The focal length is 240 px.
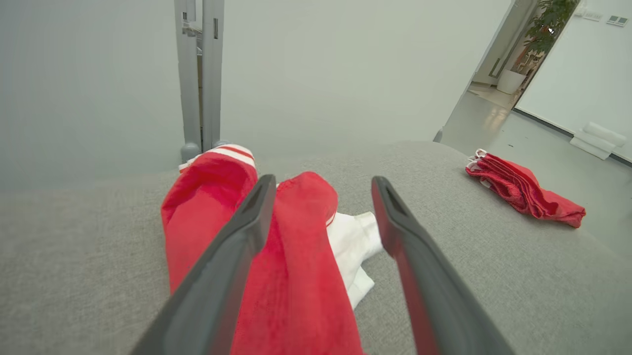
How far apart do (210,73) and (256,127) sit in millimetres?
166

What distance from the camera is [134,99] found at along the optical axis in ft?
1.432

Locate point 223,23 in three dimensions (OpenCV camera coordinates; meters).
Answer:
(-0.173, -0.275, 0.443)

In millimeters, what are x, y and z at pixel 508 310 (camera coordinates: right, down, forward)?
(178, 131, 213)

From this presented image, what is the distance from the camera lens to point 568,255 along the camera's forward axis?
314 mm

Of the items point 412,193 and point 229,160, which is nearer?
point 229,160

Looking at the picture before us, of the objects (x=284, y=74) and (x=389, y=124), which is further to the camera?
(x=389, y=124)

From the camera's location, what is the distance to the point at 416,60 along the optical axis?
0.743m

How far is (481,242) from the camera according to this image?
283 millimetres

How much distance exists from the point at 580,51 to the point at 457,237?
12.107 feet

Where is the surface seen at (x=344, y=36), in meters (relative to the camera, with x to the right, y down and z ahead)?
(0.070, -0.325, 0.581)

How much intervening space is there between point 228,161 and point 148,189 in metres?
0.119

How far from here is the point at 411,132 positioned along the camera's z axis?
964 mm

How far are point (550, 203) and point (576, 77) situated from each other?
338.4cm

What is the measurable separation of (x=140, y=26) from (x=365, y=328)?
0.524 meters

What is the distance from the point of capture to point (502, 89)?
3.454 meters

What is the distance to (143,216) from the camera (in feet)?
0.683

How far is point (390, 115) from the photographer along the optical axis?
83.8cm

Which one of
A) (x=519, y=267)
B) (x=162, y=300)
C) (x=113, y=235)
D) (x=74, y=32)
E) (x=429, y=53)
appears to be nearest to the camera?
(x=162, y=300)

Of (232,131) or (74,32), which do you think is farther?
(232,131)

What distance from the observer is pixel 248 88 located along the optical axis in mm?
538

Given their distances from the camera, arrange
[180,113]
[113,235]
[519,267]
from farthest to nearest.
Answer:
[180,113] → [519,267] → [113,235]

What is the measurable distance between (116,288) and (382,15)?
71.3 cm
